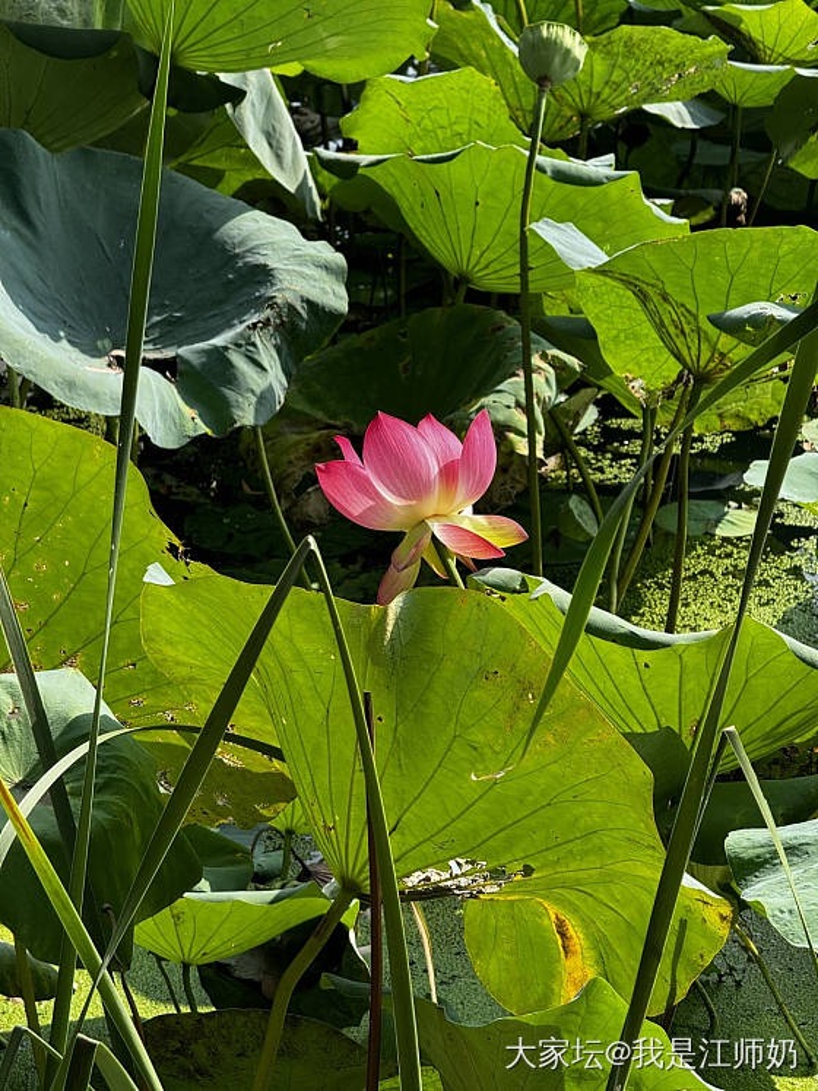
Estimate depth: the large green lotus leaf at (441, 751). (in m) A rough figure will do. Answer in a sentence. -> I'd say 1.4 m.
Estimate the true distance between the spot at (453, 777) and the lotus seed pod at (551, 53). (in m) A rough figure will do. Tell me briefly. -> About 1.1 m, straight-line.
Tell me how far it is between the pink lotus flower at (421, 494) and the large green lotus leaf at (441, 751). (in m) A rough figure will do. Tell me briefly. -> Around 0.2 m.
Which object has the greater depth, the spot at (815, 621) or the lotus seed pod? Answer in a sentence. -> It's the spot at (815, 621).
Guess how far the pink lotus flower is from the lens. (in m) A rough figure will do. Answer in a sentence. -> The camera is 1.4 m from the pink lotus flower.
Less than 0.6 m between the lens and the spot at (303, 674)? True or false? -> False
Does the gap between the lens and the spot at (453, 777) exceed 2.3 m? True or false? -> False
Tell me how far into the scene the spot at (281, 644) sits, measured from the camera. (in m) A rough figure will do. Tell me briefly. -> About 1.4 m.
